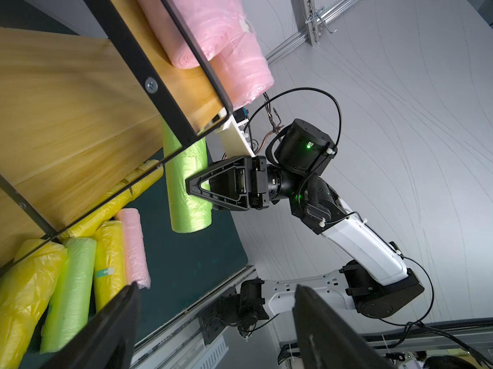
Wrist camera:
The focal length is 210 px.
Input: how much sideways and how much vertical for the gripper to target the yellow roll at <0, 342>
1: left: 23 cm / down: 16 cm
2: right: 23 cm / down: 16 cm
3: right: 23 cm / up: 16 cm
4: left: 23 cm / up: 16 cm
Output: 1
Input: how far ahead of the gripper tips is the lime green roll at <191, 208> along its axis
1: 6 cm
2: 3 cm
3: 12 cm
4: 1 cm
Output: 3
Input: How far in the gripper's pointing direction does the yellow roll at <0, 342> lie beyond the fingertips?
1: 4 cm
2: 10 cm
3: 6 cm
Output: 3
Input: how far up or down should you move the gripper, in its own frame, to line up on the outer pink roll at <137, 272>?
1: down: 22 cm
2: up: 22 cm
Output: 1
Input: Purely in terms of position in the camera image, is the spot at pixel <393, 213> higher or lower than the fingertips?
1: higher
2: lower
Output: 1
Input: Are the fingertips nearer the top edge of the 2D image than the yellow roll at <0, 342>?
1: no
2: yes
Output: 2
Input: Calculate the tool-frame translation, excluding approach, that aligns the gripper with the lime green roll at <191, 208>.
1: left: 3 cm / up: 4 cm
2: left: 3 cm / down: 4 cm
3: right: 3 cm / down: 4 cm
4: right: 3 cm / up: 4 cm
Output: 2
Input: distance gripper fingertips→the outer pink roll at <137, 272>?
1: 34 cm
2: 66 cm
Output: 1
